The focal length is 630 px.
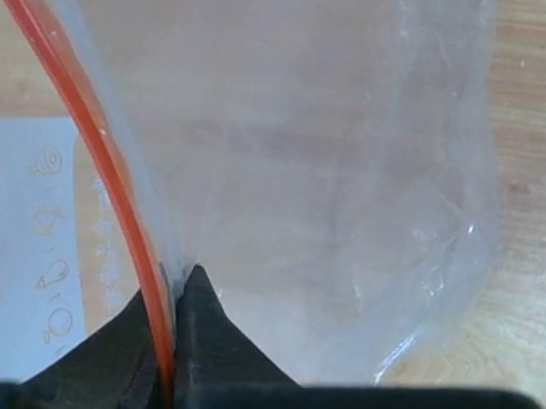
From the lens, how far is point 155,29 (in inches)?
13.31

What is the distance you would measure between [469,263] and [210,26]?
177 mm

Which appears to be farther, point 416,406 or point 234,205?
point 234,205

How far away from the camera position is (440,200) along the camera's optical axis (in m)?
0.31

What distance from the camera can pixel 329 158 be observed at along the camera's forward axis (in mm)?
321

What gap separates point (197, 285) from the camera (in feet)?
0.42

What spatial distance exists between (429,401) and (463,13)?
0.30m

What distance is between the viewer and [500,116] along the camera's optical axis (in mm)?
301

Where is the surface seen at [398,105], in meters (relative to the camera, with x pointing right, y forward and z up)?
(0.060, 0.311, 0.048)

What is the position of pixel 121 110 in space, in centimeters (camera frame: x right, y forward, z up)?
(-8.5, 34.6, 5.3)

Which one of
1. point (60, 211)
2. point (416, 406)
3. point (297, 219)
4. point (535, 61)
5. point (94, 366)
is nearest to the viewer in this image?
point (416, 406)

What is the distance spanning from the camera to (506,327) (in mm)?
306

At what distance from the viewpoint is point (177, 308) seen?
114 millimetres

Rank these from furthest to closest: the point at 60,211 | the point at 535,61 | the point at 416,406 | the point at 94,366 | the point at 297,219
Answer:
the point at 60,211, the point at 297,219, the point at 535,61, the point at 94,366, the point at 416,406

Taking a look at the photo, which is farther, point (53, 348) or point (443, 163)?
point (53, 348)

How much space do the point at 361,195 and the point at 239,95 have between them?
82mm

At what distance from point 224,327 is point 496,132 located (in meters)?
0.23

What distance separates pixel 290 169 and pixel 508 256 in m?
0.11

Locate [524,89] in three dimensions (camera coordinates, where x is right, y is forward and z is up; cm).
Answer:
(11.4, 29.8, 5.3)

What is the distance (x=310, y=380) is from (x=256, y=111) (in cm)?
14.4

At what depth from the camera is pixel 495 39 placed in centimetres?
29.9

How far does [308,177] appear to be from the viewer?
324 millimetres

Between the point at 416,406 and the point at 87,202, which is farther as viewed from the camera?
the point at 87,202
